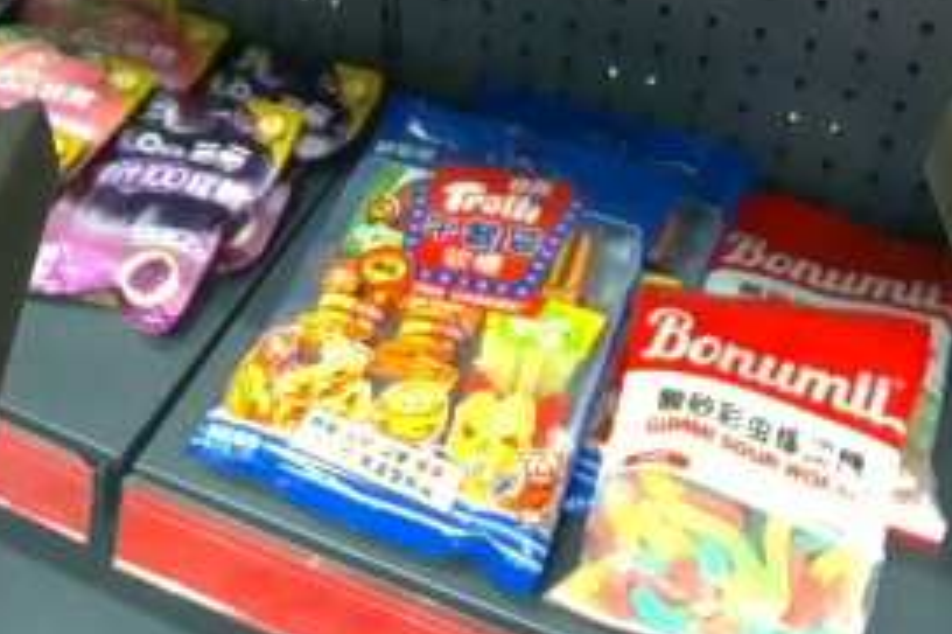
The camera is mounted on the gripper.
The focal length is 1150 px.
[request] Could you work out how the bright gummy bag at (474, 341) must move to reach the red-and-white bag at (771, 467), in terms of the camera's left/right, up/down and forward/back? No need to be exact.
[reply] right: 0.12 metres / down: 0.05 metres / back: 0.05 metres
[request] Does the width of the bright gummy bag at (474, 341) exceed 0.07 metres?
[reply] yes
